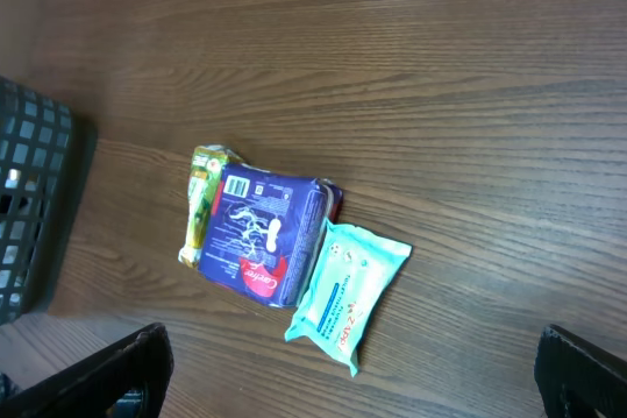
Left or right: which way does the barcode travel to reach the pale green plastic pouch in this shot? right
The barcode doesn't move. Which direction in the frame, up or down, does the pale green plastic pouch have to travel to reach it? up
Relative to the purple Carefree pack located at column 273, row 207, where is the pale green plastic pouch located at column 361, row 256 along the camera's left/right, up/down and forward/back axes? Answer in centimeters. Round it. right by 8, down by 4 and back by 1
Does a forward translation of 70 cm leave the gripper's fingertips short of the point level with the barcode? No
